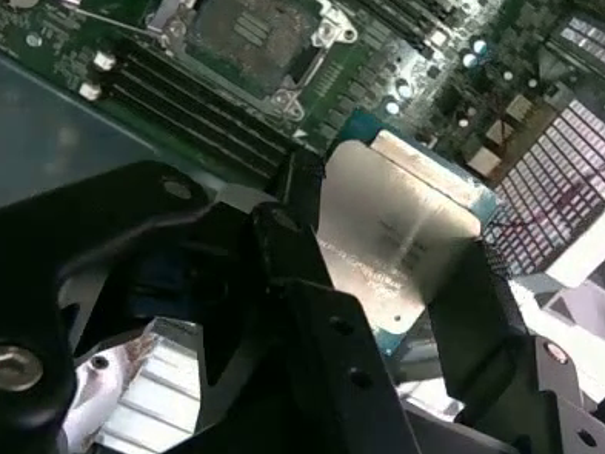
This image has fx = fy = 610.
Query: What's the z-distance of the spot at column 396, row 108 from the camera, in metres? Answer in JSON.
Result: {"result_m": 0.366}
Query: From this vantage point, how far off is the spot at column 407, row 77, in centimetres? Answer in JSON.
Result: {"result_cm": 36.5}
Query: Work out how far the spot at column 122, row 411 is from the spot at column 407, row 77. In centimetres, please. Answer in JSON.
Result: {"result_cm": 37.0}
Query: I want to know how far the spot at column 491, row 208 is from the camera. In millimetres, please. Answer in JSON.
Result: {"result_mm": 151}
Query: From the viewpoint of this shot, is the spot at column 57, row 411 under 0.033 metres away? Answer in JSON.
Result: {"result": false}
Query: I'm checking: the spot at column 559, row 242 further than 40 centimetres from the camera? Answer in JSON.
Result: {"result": false}
